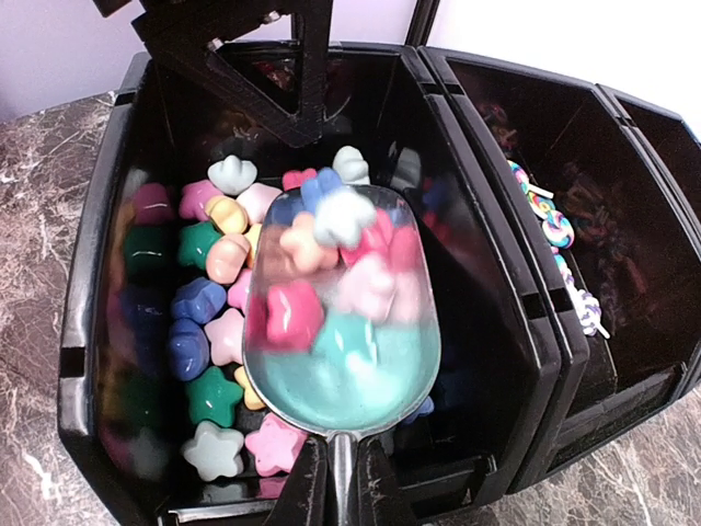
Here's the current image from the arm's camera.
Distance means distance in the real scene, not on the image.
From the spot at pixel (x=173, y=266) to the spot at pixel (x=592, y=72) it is 57 cm.
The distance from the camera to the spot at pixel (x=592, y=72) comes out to 41 cm.
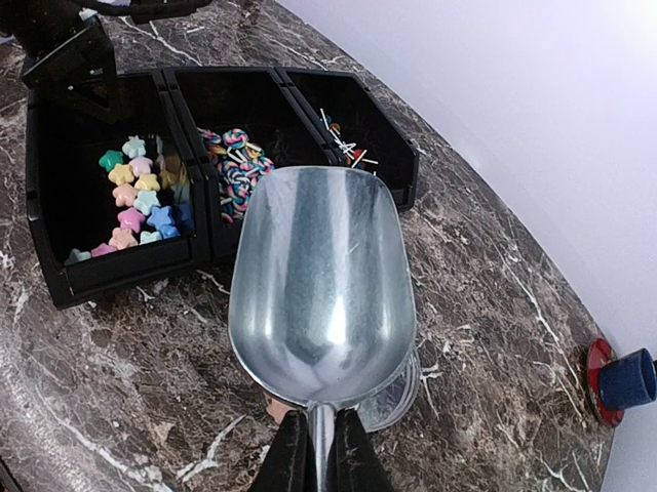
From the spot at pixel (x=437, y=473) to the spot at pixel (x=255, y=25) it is 71 cm.
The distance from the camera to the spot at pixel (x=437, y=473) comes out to 27 cm.
